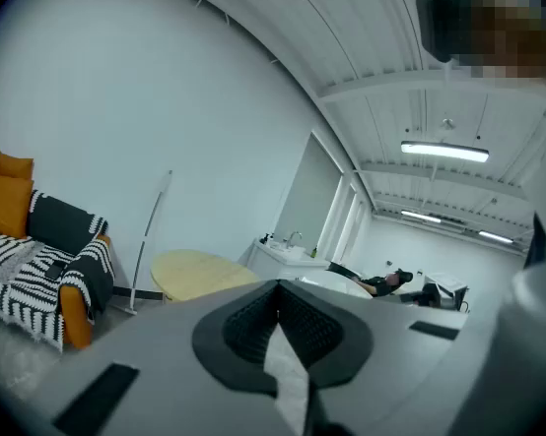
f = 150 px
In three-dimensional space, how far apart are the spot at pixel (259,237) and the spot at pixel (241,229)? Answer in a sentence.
Measured point to point, the spot at pixel (259,237) and the spot at pixel (241,229) are 0.25 m apart.
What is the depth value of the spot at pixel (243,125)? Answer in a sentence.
In this image, the depth of the spot at pixel (243,125) is roughly 1.18 m.
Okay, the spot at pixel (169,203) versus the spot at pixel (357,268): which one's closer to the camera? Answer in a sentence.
Measured from the camera, the closer of the spot at pixel (169,203) and the spot at pixel (357,268) is the spot at pixel (169,203).
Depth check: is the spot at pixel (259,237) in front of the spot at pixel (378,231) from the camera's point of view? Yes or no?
yes
